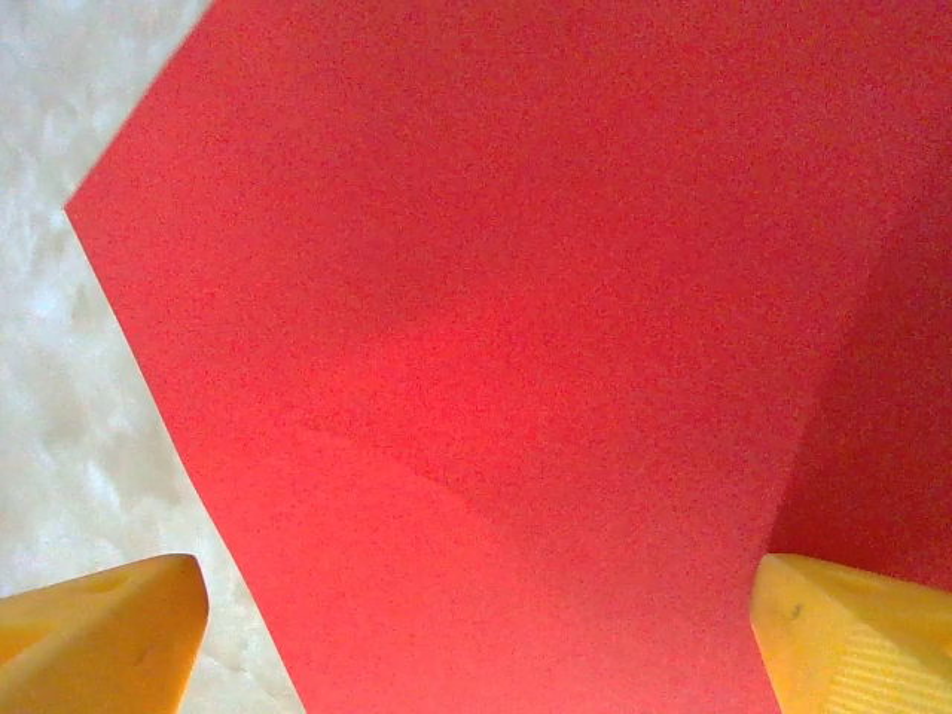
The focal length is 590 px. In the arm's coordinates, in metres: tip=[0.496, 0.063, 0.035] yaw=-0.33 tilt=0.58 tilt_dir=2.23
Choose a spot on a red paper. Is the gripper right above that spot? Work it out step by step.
Red paper: at (487, 286)
Where the gripper would land: (533, 532)
Offset right in the picture ≈ -0.009 m
Offset up in the picture ≈ 0.047 m
Picture right, in the arm's axes = (cos(yaw), sin(yaw)) = (cos(-0.33), sin(-0.33)) = (0.946, -0.324)
Picture up, in the arm's axes = (-sin(yaw), cos(yaw)) = (0.324, 0.946)
Move = offset right × picture right + offset up × picture up = -0.009 × (0.946, -0.324) + 0.047 × (0.324, 0.946) = (0.007, 0.047) m
New position = tip + move = (0.496, 0.063) + (0.007, 0.047) = (0.503, 0.110) m
Length of the move = √(0.007² + 0.047²) = 0.048 m
Lined up (within 0.02 m)? 0.048 ≥ 0.02, so no
